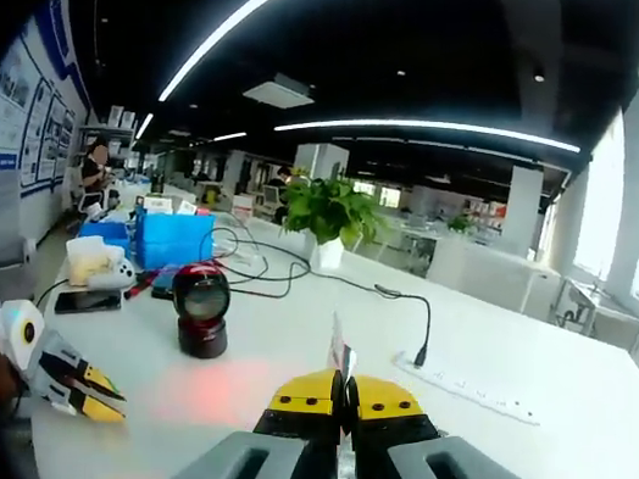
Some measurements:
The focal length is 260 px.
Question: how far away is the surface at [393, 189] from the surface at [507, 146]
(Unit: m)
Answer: 2.473 metres

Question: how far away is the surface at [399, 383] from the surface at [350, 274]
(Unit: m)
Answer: 0.544 metres

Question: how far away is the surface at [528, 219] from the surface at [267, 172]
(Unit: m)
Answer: 5.387 metres

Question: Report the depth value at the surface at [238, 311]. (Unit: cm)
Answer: 50.2 centimetres

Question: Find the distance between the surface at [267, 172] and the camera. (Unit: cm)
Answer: 542.9 centimetres

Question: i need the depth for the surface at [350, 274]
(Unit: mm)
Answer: 878 millimetres

